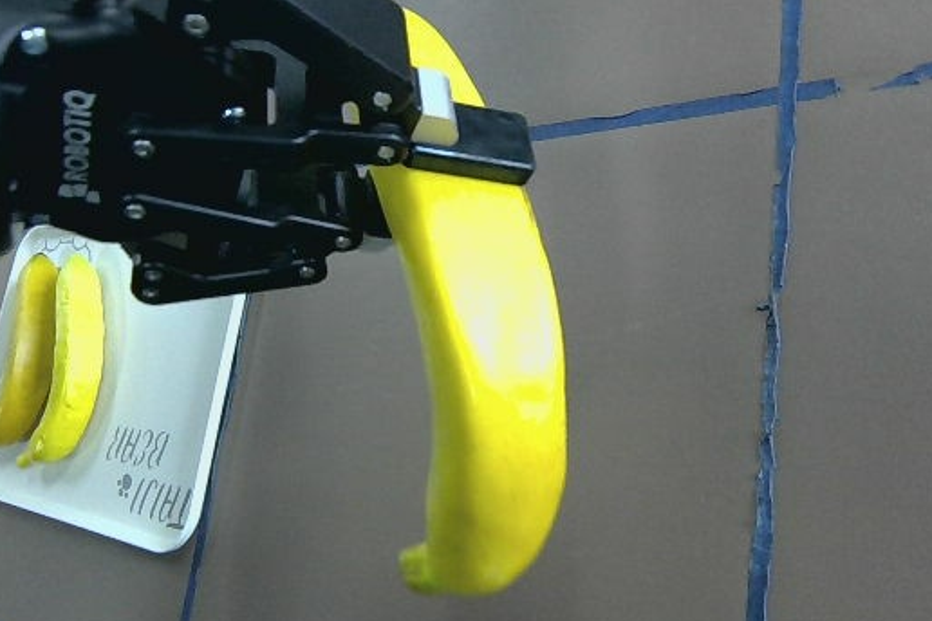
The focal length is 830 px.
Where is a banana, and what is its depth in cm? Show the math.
Location: (468, 240)
Edge pixels: (461, 177), (490, 591)
Span in pixels = √((490 - 461)² + (591 - 177)²) = 415 px
True span ≈ 11.5 cm
Depth = focal length × true span / span in pixels = 830 × 11.5 / 415 = 23.0 cm
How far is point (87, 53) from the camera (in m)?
0.17
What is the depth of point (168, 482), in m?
0.64
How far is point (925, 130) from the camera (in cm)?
38.1
